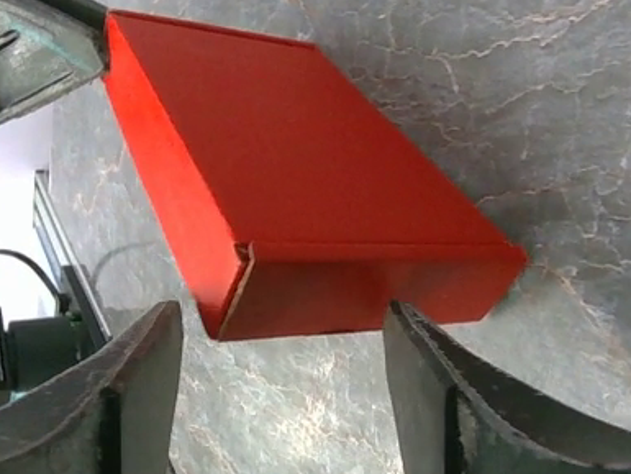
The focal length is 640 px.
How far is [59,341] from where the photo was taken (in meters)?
0.534

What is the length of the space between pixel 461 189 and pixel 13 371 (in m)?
0.449

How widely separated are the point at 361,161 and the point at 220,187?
0.163ft

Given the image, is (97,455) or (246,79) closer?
(97,455)

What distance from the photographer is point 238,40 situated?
22.3 cm

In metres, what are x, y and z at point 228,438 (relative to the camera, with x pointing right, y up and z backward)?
(-0.045, -0.105, -0.332)

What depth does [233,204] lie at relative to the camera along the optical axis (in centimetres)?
13.9

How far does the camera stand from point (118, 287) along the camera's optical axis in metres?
0.497

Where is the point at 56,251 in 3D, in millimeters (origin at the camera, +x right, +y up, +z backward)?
(-289, -16, -701)

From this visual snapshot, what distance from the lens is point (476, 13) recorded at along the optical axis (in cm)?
18.0

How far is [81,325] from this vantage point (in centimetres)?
55.4

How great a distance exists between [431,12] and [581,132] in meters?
0.065

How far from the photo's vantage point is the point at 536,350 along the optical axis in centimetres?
16.8

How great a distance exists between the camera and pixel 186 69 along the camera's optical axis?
18.8 centimetres

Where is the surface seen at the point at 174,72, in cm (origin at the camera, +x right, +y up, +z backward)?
(-4.1, 4.8, -18.4)

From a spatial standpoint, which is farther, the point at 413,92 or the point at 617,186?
the point at 413,92

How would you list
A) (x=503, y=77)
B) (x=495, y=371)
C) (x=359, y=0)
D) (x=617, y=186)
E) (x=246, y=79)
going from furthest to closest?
(x=359, y=0), (x=246, y=79), (x=503, y=77), (x=617, y=186), (x=495, y=371)

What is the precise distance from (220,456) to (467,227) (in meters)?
0.230

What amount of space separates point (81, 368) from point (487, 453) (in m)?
0.063

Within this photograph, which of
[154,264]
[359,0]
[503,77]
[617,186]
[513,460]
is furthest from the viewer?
[154,264]

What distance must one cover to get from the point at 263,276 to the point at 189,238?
1.20 inches

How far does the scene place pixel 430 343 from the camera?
0.114 meters

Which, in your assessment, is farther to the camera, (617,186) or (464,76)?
(464,76)
